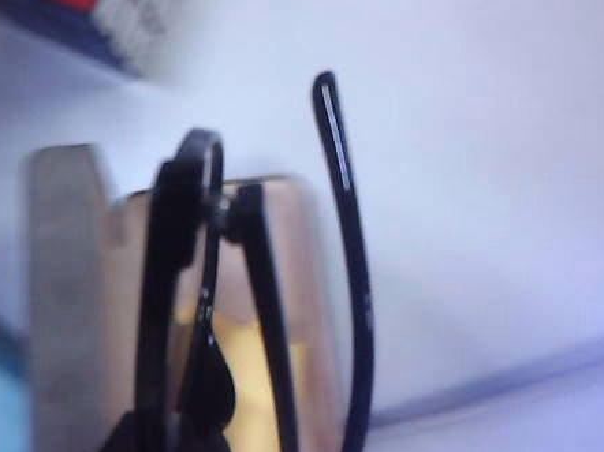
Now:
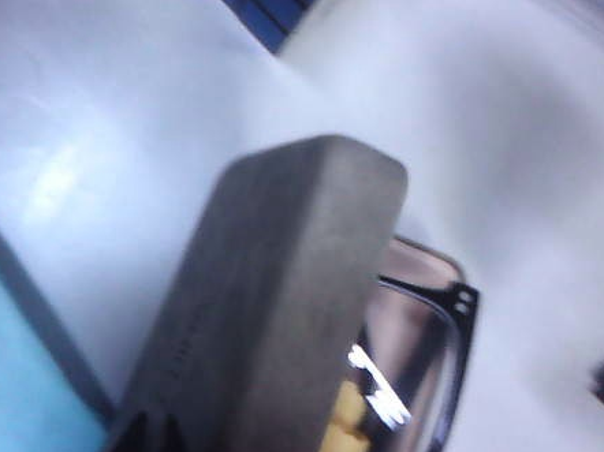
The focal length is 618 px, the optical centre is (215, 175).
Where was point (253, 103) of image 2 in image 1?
[132, 120]
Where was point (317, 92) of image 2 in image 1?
[179, 89]
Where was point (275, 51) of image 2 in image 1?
[136, 74]
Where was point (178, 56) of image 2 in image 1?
[60, 111]
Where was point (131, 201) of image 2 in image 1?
hidden
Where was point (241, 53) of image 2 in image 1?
[107, 86]
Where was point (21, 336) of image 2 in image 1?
out of view
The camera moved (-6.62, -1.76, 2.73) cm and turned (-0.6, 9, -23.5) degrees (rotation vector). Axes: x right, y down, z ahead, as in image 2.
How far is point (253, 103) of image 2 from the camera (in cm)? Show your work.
Same point in image 1: (132, 120)
Lens distortion: small
Corrected for the turn = (132, 120) rotated by (0.6, -9, 23.5) degrees = (64, 62)
Shift in x = 64 − 253 = -189 px
Pixels from centre = 64 − 215 = -151 px
Depth = (focal length × move right − pixels from centre × move ahead) ÷ shift = (618 × (-6.62) − (-151) × 2.73) ÷ (-189) = (-4091.16 − (-412.23)) ÷ (-189) = -3678.93 ÷ (-189) = 19.5 cm
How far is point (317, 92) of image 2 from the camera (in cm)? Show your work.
Same point in image 1: (179, 89)
Lens distortion: small
Corrected for the turn = (179, 89) rotated by (0.6, -9, 23.5) degrees = (122, 54)
Shift in x = 122 − 317 = -195 px
Pixels from centre = 122 − 215 = -93 px
Depth = (focal length × move right − pixels from centre × move ahead) ÷ shift = (618 × (-6.62) − (-93) × 2.73) ÷ (-195) = (-4091.16 − (-253.89)) ÷ (-195) = -3837.27 ÷ (-195) = 19.7 cm
